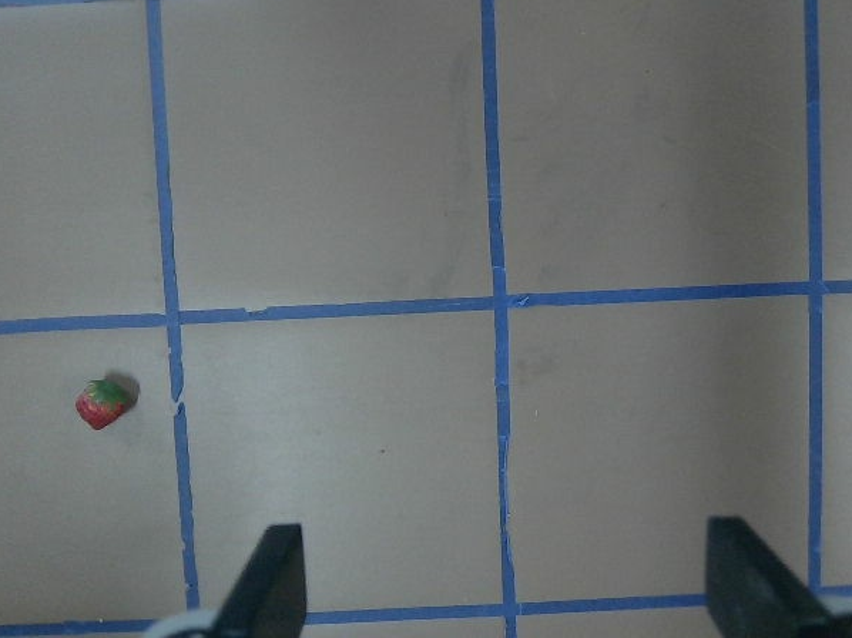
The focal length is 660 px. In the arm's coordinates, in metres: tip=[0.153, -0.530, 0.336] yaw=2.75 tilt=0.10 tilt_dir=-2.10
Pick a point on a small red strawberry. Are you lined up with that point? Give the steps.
Small red strawberry: pixel (104, 399)
Where the gripper would land: (466, 373)
Gap right in the image ~ -0.258 m
Gap up in the image ~ -0.010 m
Image right, in the arm's axes = (cos(yaw), sin(yaw)) = (cos(2.75), sin(2.75)) = (-0.924, 0.382)
Image up, in the arm's axes = (-sin(yaw), cos(yaw)) = (-0.382, -0.924)
Move = gap right * image right + gap up * image up = -0.258 * (-0.924, 0.382) + (-0.010) * (-0.382, -0.924) = (0.242, -0.089) m
New position = tip + move = (0.153, -0.530) + (0.242, -0.089) = (0.395, -0.619) m
Length of the move = sqrt(0.242**2 + (-0.089)**2) = 0.258 m
Lined up (within 0.02 m)? 0.258 >= 0.02, so no
